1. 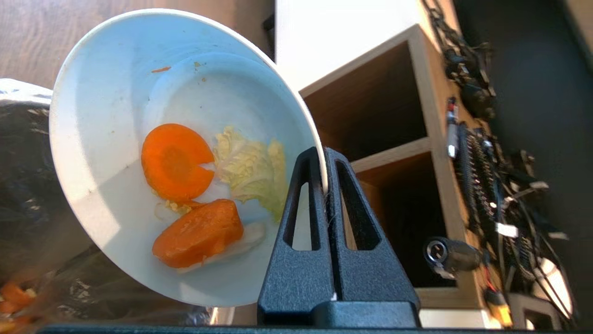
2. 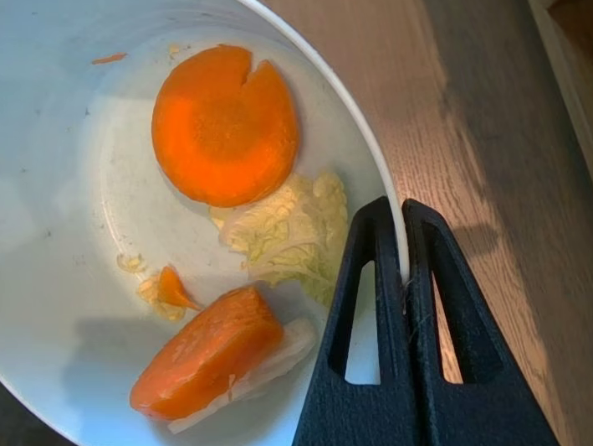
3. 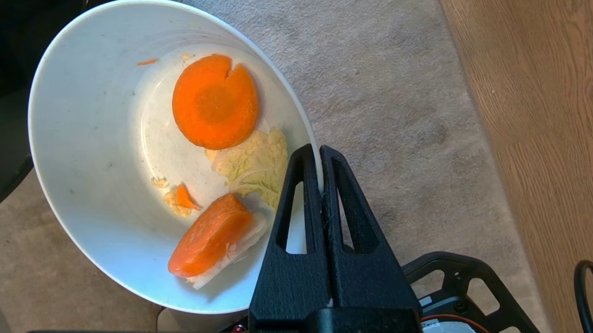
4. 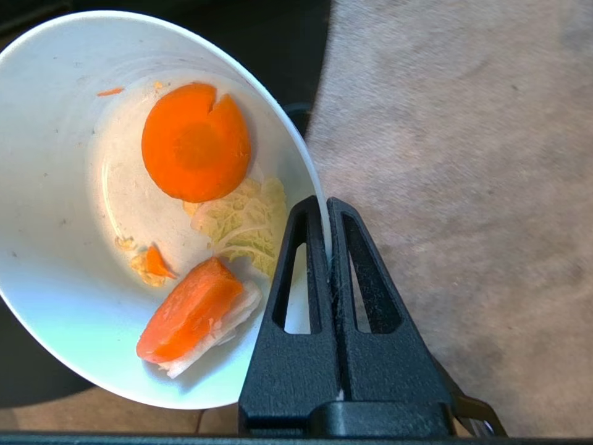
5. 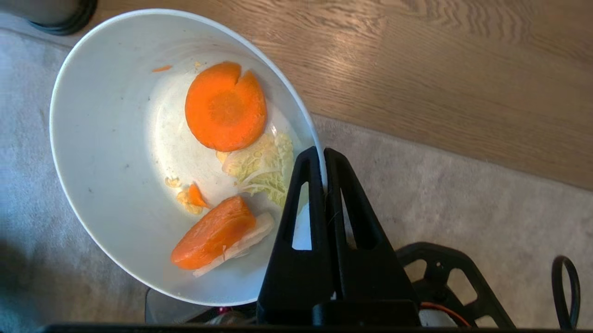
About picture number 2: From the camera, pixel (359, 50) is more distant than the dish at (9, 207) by 0.41 metres.
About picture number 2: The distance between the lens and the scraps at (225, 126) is 0.14 metres.
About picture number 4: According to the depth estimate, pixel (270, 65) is 0.33 metres from the camera.
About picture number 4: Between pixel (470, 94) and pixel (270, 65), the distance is 0.53 metres.
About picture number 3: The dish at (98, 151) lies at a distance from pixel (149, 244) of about 0.05 metres.
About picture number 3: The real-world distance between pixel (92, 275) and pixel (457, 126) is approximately 1.07 metres.
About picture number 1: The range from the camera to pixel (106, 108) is 0.14 metres.
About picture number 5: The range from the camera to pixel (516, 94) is 0.70 metres.
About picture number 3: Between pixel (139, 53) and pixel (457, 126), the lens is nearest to pixel (139, 53).
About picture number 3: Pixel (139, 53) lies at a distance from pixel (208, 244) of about 0.09 metres.
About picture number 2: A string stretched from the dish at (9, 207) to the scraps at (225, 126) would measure 0.06 metres.
